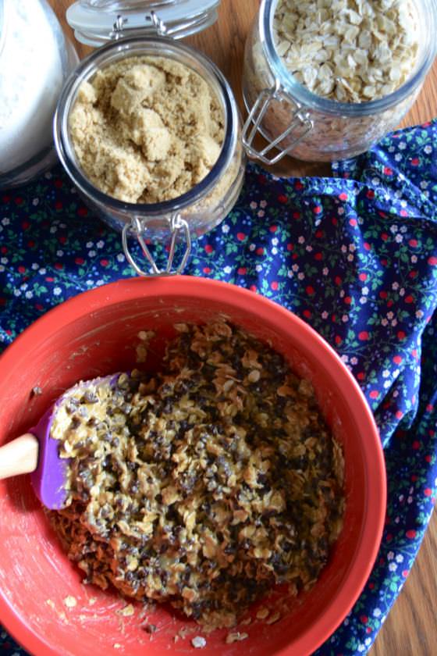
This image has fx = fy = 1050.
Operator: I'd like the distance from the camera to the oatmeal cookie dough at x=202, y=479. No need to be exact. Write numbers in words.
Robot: Sixty-four centimetres.
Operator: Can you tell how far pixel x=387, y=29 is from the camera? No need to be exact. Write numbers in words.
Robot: Sixty-two centimetres.
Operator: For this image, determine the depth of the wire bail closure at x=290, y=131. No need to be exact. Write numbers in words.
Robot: Sixty-five centimetres.
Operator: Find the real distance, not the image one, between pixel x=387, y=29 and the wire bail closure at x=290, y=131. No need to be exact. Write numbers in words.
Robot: Eight centimetres.
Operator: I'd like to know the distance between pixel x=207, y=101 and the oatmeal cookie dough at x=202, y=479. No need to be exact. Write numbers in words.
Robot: Twenty-two centimetres.
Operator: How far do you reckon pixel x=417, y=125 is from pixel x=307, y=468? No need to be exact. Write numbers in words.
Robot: Twenty-four centimetres.
